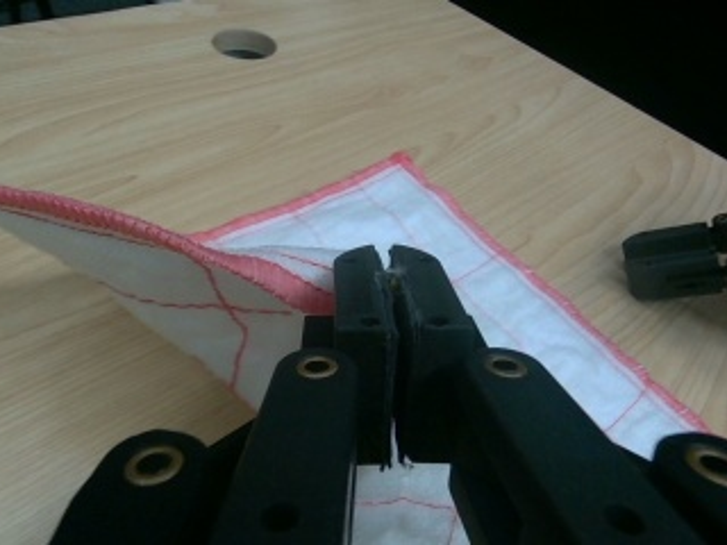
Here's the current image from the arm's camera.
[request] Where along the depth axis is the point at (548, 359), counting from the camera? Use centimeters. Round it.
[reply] roughly 23cm
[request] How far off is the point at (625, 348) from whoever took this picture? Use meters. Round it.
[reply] roughly 0.25m
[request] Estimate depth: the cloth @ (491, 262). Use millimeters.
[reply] roughly 267mm
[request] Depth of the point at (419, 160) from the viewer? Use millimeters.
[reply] roughly 322mm
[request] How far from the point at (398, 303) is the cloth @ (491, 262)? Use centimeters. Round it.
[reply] roughly 18cm
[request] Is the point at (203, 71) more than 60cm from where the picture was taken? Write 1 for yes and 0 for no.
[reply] 0
